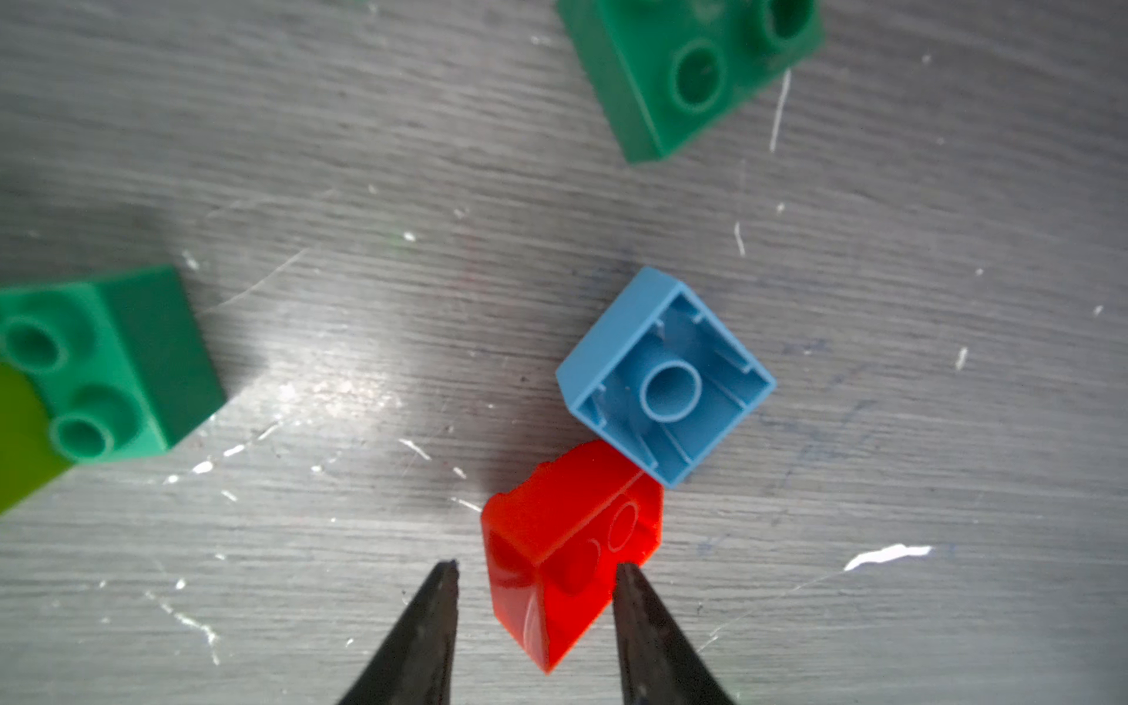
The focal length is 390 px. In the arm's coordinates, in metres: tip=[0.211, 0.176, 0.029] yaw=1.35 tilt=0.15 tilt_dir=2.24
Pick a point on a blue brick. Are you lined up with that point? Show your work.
Blue brick: at (660, 378)
Spot straight below the gripper: (546, 580)
Offset right in the image ≈ 0.025 m
Offset up in the image ≈ 0.047 m
Image right, in the arm's axes = (cos(yaw), sin(yaw)) = (cos(1.35), sin(1.35)) = (0.219, 0.976)
Image up, in the arm's axes = (-sin(yaw), cos(yaw)) = (-0.976, 0.219)
Move = offset right × image right + offset up × image up = 0.025 × (0.219, 0.976) + 0.047 × (-0.976, 0.219) = (-0.040, 0.035) m
Goal = tip + move = (0.211, 0.176) + (-0.040, 0.035) = (0.171, 0.211) m
Distance to move = √((-0.040)² + 0.035²) = 0.053 m
Lined up (within 0.02 m)? 0.053 ≥ 0.02, so no
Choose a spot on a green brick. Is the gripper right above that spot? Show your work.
Green brick: at (103, 341)
Spot straight below the gripper: (546, 580)
Offset right in the image ≈ -0.079 m
Offset up in the image ≈ 0.058 m
Image right, in the arm's axes = (cos(yaw), sin(yaw)) = (cos(1.35), sin(1.35)) = (0.219, 0.976)
Image up, in the arm's axes = (-sin(yaw), cos(yaw)) = (-0.976, 0.219)
Move = offset right × image right + offset up × image up = -0.079 × (0.219, 0.976) + 0.058 × (-0.976, 0.219) = (-0.074, -0.064) m
Goal = tip + move = (0.211, 0.176) + (-0.074, -0.064) = (0.137, 0.112) m
Distance to move = √((-0.074)² + (-0.064)²) = 0.098 m
Lined up (within 0.02 m)? 0.098 ≥ 0.02, so no
